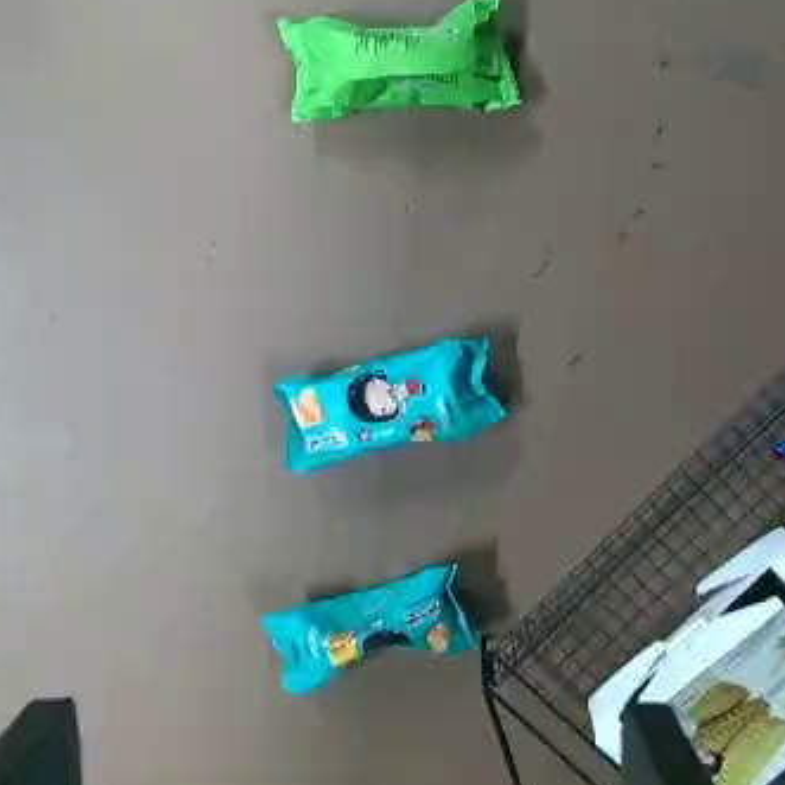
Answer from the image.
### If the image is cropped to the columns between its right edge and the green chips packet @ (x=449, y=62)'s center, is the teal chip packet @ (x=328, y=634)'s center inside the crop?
no

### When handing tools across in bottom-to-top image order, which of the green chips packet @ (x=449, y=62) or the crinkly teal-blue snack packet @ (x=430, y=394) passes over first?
the crinkly teal-blue snack packet

